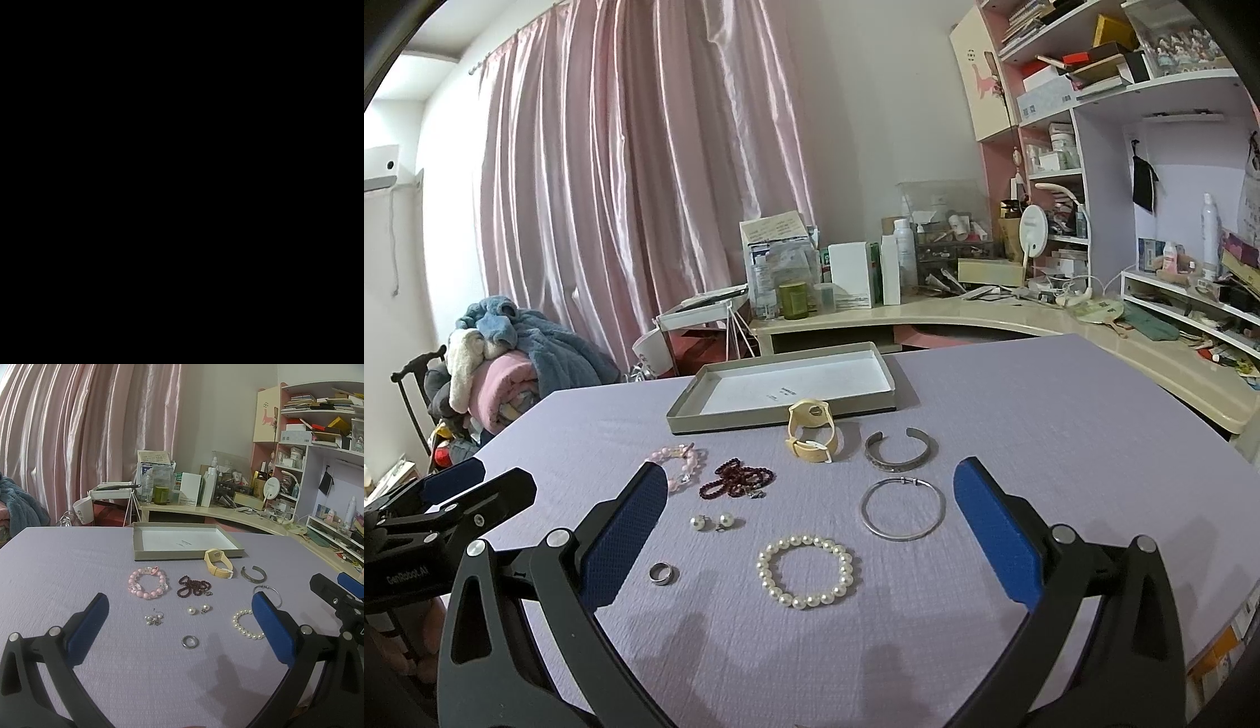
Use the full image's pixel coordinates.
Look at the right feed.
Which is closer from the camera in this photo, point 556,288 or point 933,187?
point 933,187

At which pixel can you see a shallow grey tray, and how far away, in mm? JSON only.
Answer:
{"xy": [781, 412], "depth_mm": 411}

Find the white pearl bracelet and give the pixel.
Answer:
(805, 570)

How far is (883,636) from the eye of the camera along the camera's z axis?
16.1 cm

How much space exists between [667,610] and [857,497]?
187 mm

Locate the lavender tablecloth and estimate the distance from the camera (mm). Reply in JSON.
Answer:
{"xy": [1064, 424], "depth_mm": 313}

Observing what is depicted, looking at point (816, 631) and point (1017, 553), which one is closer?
point (1017, 553)

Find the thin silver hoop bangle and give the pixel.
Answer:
[904, 508]

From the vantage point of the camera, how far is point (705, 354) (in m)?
0.967

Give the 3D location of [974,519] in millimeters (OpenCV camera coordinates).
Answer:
(50, 48, 90)

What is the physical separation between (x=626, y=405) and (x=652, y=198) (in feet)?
3.028

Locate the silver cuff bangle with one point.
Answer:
[901,452]

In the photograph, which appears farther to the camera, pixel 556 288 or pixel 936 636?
pixel 556 288

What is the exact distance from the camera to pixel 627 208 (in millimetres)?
1029

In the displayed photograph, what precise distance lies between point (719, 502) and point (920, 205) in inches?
46.60

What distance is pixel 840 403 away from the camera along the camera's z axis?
40.7cm

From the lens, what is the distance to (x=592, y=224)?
1.089 meters

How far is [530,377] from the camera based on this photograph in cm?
86.2

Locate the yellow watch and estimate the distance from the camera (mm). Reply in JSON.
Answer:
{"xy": [810, 432], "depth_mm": 400}

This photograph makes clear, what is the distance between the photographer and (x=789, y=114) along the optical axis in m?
0.968

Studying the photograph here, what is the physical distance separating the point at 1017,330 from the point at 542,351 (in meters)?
1.396

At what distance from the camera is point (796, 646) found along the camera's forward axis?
0.162 metres

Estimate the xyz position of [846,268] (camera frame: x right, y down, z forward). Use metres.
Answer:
(0.100, -0.266, 0.933)
